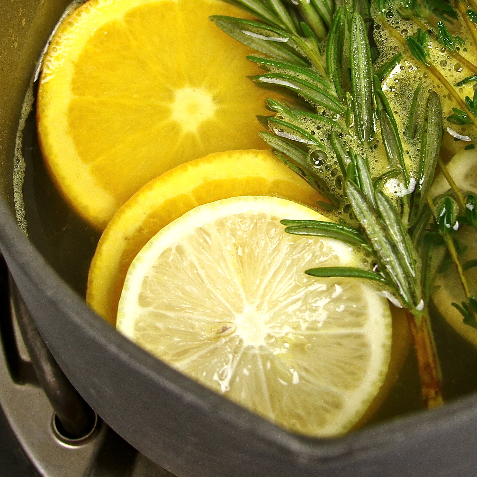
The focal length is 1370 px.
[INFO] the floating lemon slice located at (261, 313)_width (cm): 6.0
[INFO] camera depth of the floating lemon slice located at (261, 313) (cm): 30.1
